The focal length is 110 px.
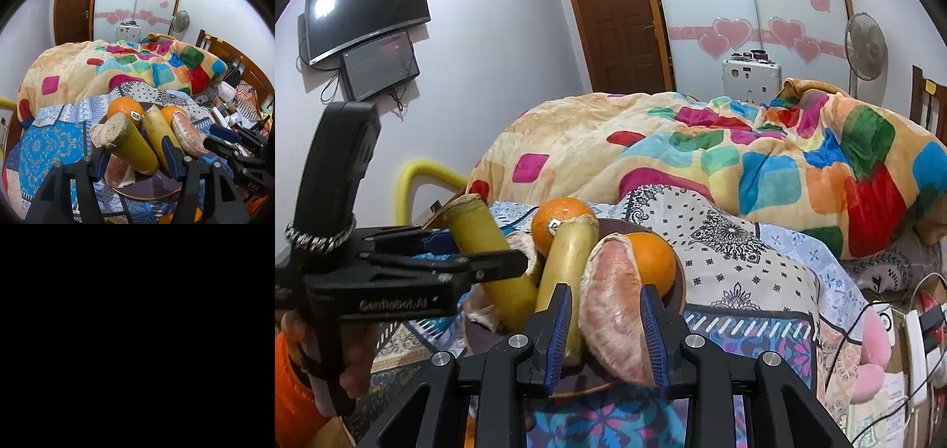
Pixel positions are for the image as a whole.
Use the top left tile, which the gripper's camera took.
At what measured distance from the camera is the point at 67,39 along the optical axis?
152.4 centimetres

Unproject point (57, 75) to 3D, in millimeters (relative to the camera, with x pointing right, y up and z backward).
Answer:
(-335, 148, -329)

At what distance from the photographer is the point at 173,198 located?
12.2cm

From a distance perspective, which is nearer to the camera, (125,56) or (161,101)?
(161,101)

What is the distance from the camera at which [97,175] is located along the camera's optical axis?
0.061 m

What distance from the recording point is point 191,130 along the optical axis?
0.484 feet

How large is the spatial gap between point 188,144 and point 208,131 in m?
0.127

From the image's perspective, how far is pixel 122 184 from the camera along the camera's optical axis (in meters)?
0.117

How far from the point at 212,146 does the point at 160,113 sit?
89mm

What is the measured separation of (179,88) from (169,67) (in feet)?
0.418

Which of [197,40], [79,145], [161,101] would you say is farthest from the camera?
[197,40]

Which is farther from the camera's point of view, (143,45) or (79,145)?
(143,45)

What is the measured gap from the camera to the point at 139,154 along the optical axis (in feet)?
0.341

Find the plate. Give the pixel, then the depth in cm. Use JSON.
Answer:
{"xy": [154, 191], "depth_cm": 12.0}

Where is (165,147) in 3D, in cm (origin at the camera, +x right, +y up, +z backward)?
(2.7, -3.6, -9.8)

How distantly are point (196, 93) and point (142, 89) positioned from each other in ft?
1.109

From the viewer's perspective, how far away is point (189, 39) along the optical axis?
4.220 ft

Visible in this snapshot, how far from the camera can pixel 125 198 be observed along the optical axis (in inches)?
4.74
